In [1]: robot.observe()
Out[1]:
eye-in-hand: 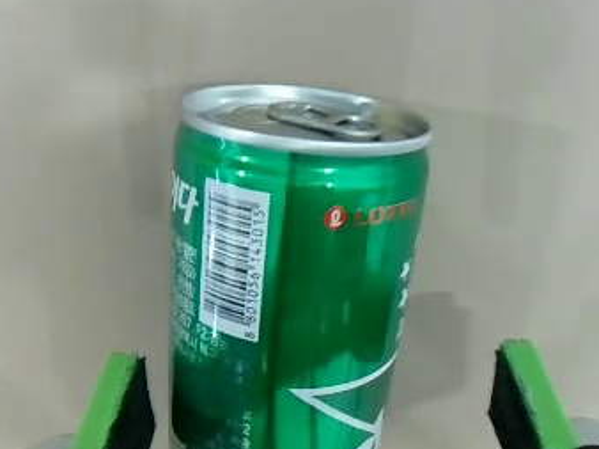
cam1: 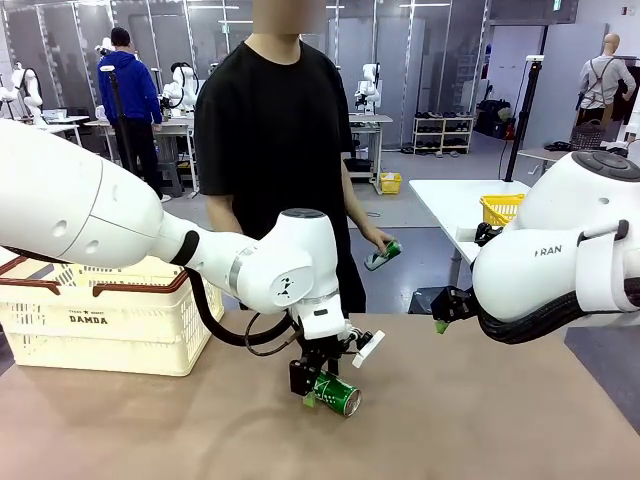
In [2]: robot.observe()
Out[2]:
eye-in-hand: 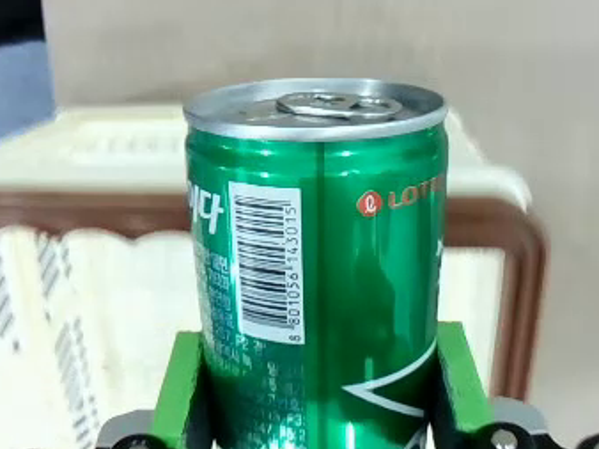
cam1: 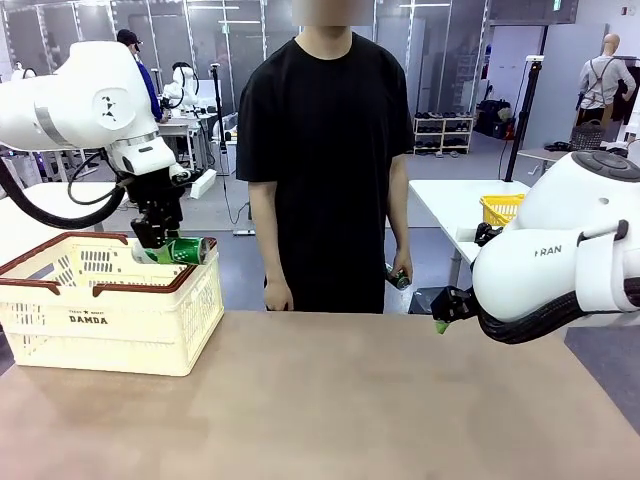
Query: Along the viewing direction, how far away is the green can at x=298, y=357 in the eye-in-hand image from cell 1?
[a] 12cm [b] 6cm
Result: [a]
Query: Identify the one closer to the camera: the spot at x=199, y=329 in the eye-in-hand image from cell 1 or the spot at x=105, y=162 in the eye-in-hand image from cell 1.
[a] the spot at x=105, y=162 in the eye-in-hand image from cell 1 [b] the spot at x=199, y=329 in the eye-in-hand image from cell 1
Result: [b]
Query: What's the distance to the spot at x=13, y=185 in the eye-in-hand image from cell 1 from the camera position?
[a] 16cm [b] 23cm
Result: [a]
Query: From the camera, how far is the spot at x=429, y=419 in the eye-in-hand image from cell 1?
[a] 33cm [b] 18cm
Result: [b]
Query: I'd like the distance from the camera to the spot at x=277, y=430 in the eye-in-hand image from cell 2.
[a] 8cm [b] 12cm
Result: [b]
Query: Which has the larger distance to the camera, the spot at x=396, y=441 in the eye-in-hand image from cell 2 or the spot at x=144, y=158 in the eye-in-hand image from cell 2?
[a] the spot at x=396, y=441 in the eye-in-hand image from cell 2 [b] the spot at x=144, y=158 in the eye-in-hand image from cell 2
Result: [b]
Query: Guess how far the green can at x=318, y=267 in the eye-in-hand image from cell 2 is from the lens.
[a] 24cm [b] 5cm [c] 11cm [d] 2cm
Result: [c]
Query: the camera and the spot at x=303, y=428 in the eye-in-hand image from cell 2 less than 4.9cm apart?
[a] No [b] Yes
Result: [a]
